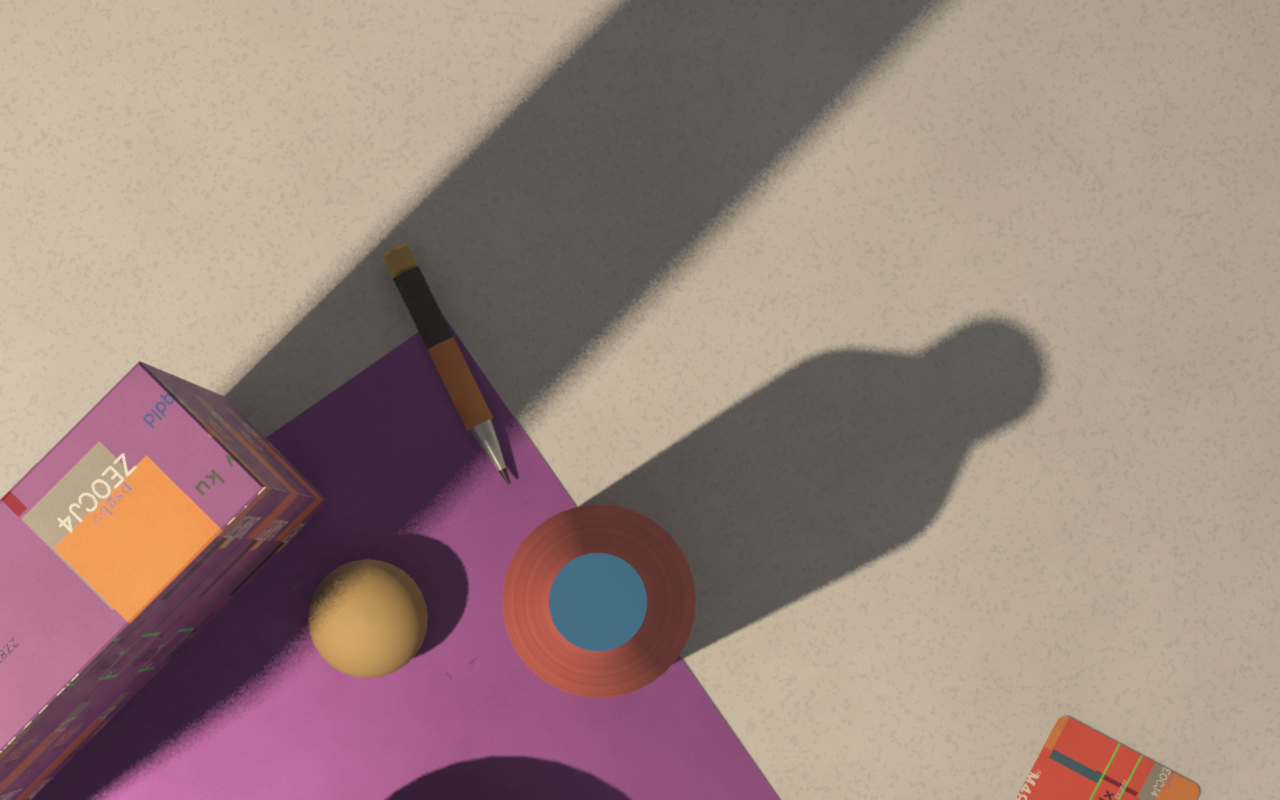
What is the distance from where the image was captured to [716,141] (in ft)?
5.724

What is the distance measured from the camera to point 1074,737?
1737 millimetres

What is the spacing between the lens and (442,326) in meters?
1.733

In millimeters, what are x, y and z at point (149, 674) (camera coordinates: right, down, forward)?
(-163, 91, 1708)

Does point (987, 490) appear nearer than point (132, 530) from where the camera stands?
No

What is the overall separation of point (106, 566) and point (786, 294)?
1.210 feet

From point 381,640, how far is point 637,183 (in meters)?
0.180

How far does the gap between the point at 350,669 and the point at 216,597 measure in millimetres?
64

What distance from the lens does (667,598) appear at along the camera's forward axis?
159.9 cm

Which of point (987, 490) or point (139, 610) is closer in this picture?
point (139, 610)

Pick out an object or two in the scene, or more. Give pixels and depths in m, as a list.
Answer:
- ball (367, 618): 1.699 m
- bottle (599, 601): 1.564 m

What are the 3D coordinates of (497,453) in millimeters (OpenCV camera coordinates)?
(-48, 18, 1733)

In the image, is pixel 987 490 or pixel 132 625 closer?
pixel 132 625

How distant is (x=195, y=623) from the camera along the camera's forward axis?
168.7cm

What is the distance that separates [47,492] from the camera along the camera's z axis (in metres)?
1.445

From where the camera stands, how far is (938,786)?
5.700 feet

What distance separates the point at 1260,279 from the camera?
1743mm

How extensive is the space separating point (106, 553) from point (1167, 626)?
44.3 centimetres
